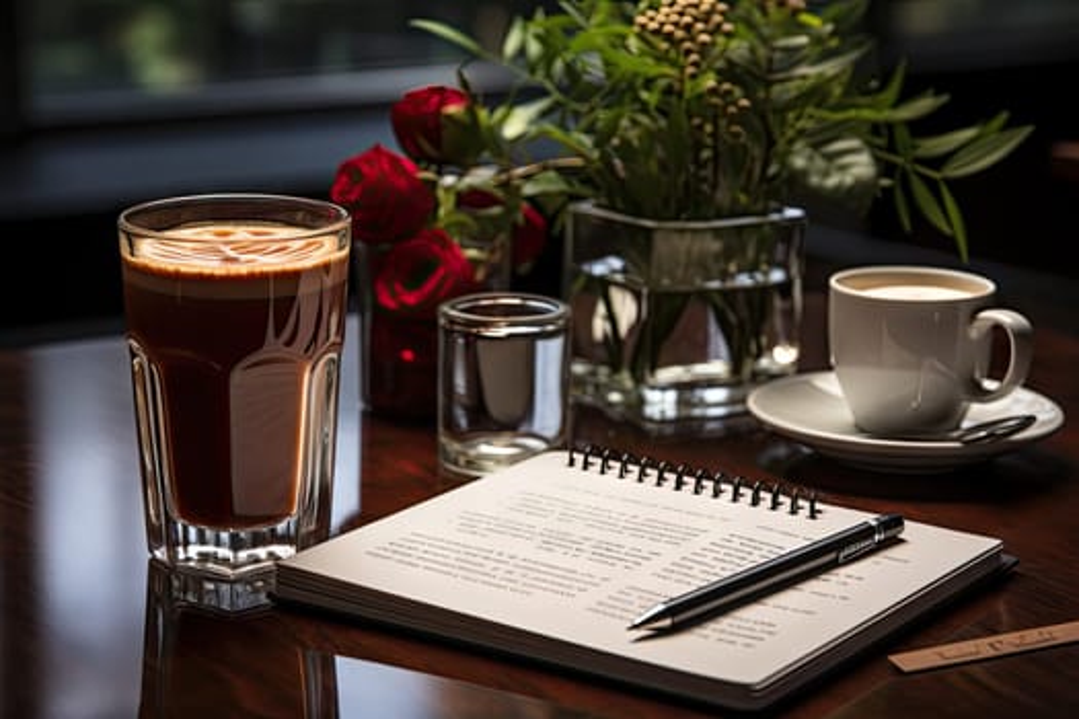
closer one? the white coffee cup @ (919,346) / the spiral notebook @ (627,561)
The spiral notebook.
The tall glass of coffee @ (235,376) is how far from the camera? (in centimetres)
About 96.2 centimeters.
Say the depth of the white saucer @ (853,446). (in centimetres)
About 110.7 centimeters.
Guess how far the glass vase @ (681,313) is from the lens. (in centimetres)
About 120.2 centimeters.
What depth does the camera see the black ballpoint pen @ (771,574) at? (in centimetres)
About 94.7 centimeters.
